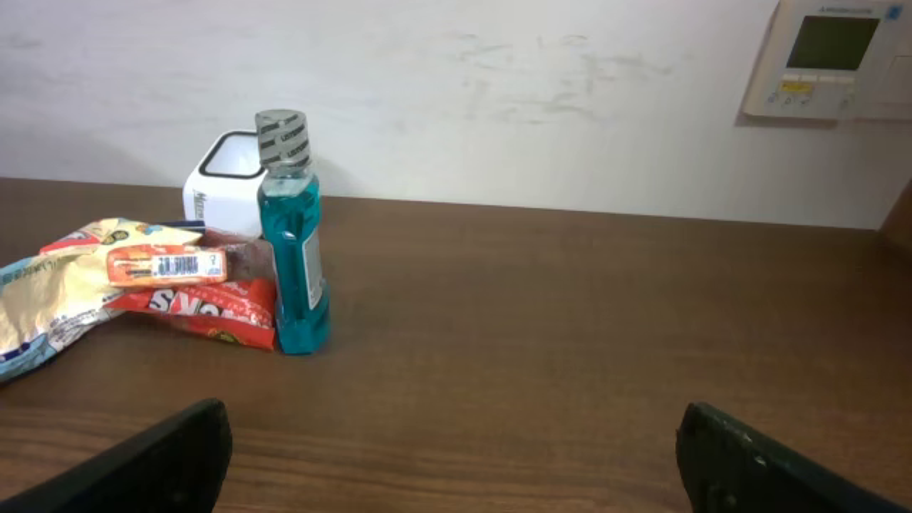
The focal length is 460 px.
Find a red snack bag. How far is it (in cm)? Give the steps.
Location: (223, 311)
Endpoints: (133, 311), (272, 315)
Span in the image = √((272 - 133)² + (315 - 311)²) = 139 px
True span ≈ 9.8 cm
Distance from the camera = focal length × true span / span in the image = 460 × 9.8 / 139 = 32.4 cm
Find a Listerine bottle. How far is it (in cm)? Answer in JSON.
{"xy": [289, 190], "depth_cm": 30.0}
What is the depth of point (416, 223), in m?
0.578
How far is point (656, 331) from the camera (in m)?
0.408
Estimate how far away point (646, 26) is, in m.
0.523
